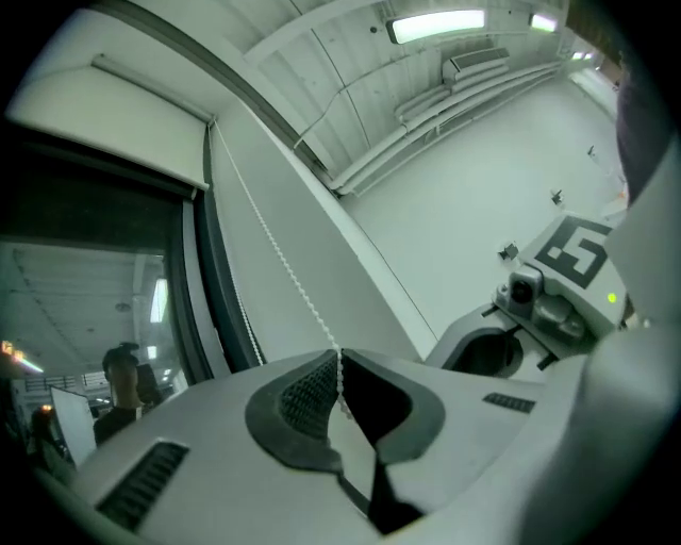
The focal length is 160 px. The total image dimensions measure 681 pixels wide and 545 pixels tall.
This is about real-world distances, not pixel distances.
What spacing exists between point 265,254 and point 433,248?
1.692 meters

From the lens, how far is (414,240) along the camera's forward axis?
1.643m

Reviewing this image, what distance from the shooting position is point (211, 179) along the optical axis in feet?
1.351

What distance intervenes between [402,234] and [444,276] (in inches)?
24.86

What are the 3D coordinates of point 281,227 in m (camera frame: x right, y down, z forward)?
(-0.104, -0.078, 0.265)

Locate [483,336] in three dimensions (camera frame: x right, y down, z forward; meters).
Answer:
(0.114, 0.052, 0.098)

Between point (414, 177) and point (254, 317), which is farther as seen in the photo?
point (414, 177)

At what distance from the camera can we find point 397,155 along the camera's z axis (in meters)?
1.733

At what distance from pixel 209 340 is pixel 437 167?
2428 millimetres

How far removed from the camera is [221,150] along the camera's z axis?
44.0cm

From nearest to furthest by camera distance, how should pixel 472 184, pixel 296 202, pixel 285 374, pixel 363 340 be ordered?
pixel 285 374 < pixel 363 340 < pixel 296 202 < pixel 472 184

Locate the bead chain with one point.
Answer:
(273,243)

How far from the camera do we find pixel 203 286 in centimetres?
27.3

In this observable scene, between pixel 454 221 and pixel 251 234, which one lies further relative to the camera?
pixel 454 221

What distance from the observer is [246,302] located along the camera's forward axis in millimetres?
283

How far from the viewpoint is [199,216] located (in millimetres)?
328

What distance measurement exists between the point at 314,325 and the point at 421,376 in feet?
0.594

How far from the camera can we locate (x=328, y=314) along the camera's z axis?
0.216 m
